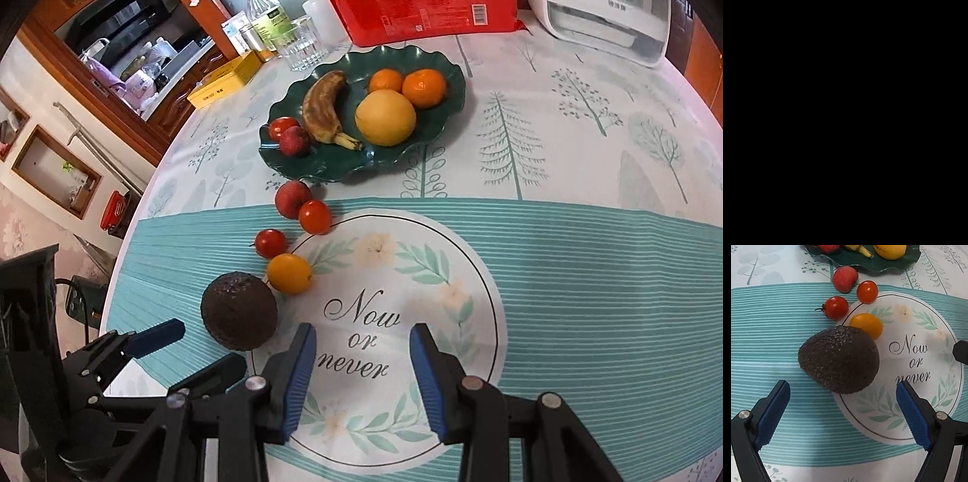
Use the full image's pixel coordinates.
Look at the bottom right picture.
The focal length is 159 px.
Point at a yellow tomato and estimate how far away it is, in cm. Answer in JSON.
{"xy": [866, 325], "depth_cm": 16.3}
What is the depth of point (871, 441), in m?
0.14
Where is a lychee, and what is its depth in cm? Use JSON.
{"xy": [844, 279], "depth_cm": 18.1}
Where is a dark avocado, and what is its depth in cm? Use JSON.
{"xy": [839, 359], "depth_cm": 11.9}
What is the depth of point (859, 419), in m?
0.15
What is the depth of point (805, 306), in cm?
19.1
